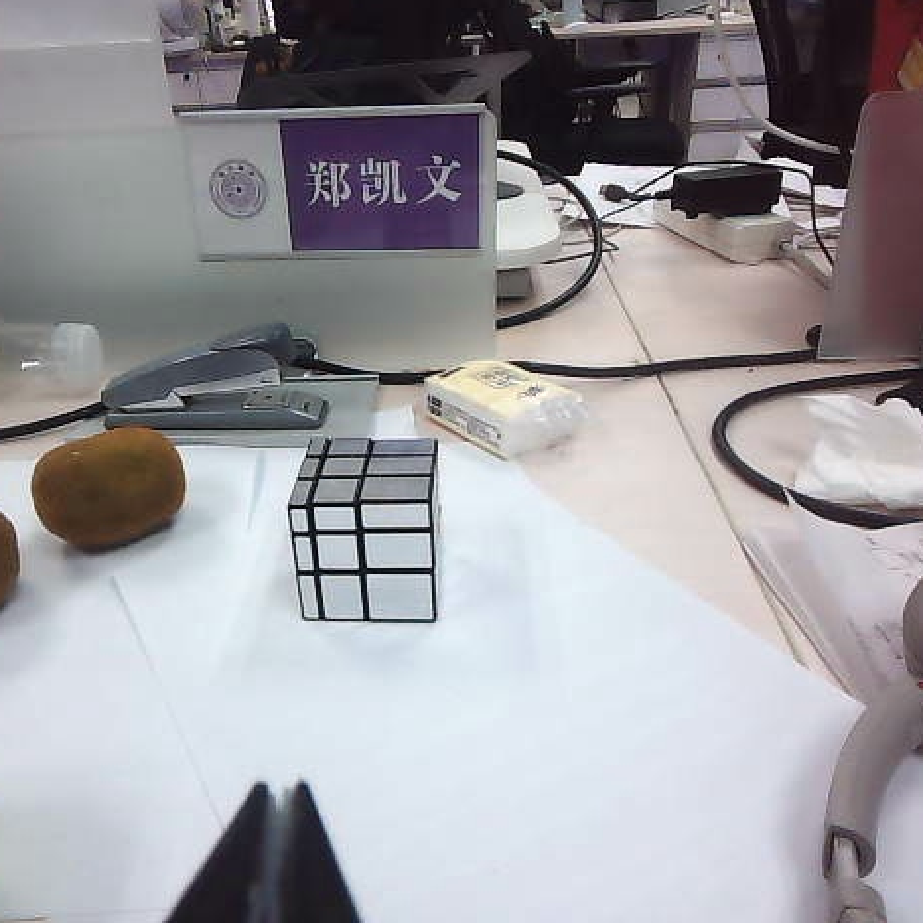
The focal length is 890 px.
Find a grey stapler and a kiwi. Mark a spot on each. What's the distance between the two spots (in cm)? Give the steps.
Grey stapler: pixel (221, 385), depth: about 53.7 cm
Kiwi: pixel (107, 488), depth: about 41.6 cm
Offset in the image plane: about 6.5 cm
Depth offset = 53.7 - 41.6 = 12.1 cm
Total distance = sqrt(offset in the image plane^2 + depth offset^2) = sqrt(6.5^2 + 12.1^2) = 13.7 cm
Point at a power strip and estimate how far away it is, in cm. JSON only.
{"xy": [748, 241], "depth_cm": 77.4}
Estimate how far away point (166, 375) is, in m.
0.54
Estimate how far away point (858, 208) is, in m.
0.54
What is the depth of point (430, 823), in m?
0.28
